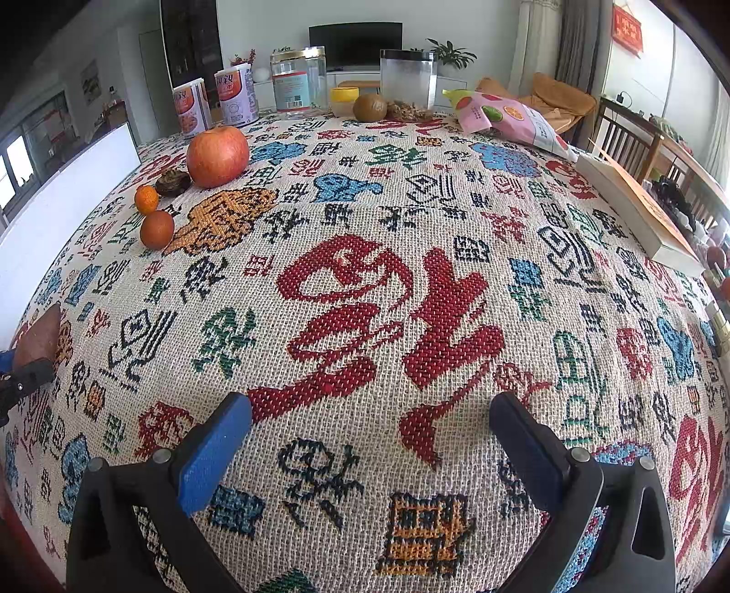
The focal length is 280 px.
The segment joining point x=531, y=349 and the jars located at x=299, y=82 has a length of 18 in.
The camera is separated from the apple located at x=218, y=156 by 8 in.
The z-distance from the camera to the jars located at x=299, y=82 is 12 in.
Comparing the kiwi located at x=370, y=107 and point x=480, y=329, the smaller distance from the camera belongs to point x=480, y=329.
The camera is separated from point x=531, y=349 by 5 in.
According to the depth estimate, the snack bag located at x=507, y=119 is 11 in from the camera.
